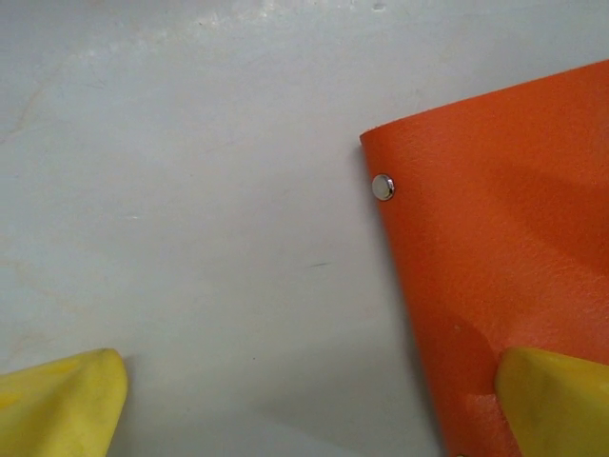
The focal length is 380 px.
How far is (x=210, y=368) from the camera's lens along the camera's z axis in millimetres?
100

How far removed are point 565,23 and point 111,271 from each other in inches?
5.45

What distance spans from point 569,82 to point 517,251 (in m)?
0.042

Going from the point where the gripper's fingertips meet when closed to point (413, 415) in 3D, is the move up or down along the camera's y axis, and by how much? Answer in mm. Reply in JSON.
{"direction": "down", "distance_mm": 17}

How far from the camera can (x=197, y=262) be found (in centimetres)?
9.8

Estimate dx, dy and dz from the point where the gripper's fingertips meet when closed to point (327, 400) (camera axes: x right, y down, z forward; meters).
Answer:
(0.005, 0.012, 0.008)

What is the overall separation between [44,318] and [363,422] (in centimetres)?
9.0

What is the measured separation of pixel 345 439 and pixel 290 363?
2.7 cm

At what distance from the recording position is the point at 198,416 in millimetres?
100

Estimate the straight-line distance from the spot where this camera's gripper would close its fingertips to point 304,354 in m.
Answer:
0.008

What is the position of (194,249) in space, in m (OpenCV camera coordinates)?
(-0.029, 0.006, 0.098)

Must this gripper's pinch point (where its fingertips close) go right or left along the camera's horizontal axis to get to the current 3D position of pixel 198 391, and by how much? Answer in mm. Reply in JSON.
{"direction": "left", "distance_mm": 30}

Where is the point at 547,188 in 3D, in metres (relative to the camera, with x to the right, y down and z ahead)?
(0.058, -0.009, 0.089)

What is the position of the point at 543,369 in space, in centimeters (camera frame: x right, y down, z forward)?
(5.0, 3.0, 7.8)

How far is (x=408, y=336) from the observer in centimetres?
10.2

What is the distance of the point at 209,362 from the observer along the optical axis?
0.327 ft

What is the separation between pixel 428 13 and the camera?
0.099 m

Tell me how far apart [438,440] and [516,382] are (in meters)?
0.031

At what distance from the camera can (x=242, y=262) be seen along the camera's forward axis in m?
0.099

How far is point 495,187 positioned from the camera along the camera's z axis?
89 millimetres

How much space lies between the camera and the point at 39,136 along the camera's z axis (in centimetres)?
9.5

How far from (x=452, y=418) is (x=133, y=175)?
0.102 meters
